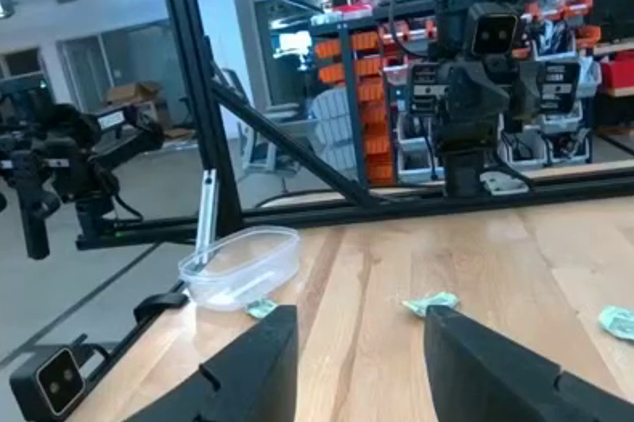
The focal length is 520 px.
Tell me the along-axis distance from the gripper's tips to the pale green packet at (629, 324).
~260 mm
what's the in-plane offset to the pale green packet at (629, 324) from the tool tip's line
right by 240 mm, down by 152 mm
